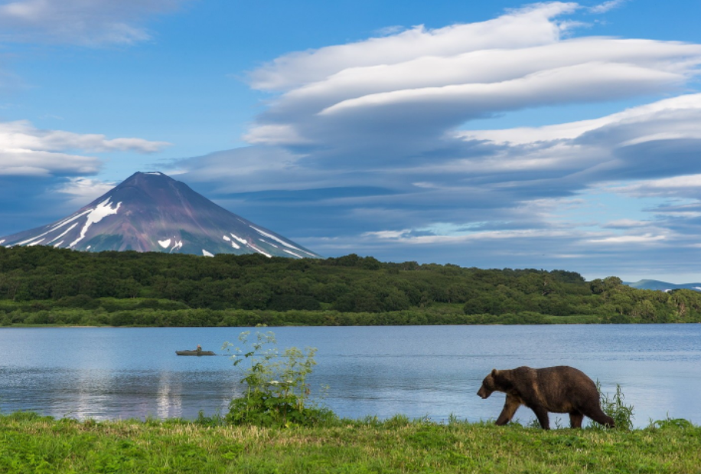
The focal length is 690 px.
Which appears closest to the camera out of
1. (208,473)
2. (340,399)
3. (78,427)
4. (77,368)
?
(208,473)

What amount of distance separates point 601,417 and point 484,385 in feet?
10.3

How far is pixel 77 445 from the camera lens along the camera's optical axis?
1309 cm

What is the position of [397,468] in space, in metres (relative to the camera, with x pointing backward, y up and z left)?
(-11.41, -3.82, -0.78)

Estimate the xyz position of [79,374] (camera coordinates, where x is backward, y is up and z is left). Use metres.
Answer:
(-59.84, -11.87, 23.52)

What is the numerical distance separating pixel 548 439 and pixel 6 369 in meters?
61.5

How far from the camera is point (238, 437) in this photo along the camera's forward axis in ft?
46.6

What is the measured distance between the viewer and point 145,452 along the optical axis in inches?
479

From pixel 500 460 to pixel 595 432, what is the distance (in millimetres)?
4813

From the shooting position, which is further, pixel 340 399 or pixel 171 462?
pixel 340 399

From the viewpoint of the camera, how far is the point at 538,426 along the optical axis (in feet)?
59.6

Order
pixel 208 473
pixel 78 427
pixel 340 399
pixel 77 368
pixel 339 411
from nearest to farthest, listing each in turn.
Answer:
pixel 208 473 < pixel 78 427 < pixel 339 411 < pixel 340 399 < pixel 77 368

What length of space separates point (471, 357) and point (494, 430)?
65.4 metres

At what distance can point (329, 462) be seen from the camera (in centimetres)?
1163

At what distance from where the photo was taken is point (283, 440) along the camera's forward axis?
1392cm

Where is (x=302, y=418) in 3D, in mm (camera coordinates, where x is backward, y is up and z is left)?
(-17000, -4466, 1178)

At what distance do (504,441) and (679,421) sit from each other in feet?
19.1

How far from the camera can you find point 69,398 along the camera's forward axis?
136 feet

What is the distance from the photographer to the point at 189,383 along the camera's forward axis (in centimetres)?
5188

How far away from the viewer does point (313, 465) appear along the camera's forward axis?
37.2 feet

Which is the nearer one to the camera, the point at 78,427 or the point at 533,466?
the point at 533,466

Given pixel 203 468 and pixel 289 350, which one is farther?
pixel 289 350

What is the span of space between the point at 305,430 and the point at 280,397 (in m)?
2.02
